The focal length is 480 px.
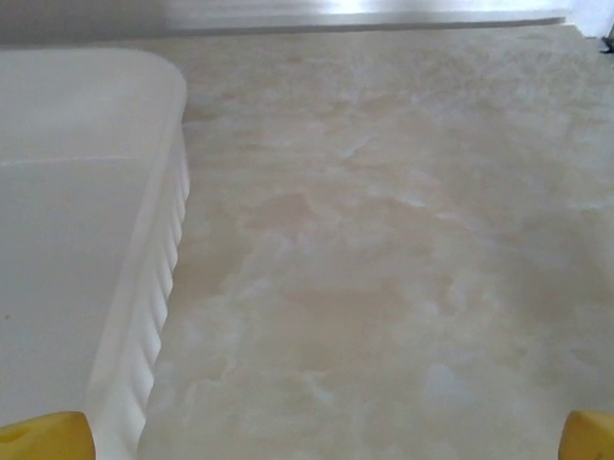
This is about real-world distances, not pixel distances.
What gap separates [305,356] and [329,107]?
191mm

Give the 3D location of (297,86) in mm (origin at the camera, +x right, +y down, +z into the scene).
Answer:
(-6, -103, 351)

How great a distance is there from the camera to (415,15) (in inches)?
16.76

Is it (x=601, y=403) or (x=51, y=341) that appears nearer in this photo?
(x=601, y=403)

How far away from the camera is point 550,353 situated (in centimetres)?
19.3

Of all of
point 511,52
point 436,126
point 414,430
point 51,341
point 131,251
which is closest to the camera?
point 131,251

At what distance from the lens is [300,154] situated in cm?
29.4

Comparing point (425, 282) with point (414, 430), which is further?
point (425, 282)

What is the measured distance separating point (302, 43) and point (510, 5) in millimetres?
189

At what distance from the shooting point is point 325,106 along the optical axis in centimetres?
33.2

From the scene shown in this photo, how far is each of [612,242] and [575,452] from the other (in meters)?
0.187

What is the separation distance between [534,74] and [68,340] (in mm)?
352

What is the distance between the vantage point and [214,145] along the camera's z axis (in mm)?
303

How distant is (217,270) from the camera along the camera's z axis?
0.232 meters

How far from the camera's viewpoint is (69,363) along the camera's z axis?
0.195 metres

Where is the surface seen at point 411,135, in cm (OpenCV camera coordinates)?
(6.7, -6.0, 30.5)

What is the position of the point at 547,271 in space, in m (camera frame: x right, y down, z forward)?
(0.116, 0.020, 0.224)

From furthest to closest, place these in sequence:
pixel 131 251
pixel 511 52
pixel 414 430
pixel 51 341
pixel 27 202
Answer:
pixel 511 52 → pixel 27 202 → pixel 51 341 → pixel 414 430 → pixel 131 251

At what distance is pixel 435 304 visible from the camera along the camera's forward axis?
213mm

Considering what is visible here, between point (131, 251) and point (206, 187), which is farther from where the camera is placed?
point (206, 187)

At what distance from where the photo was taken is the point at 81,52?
0.244 metres

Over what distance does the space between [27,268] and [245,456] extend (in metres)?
0.143

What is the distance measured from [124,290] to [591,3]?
46.6 centimetres
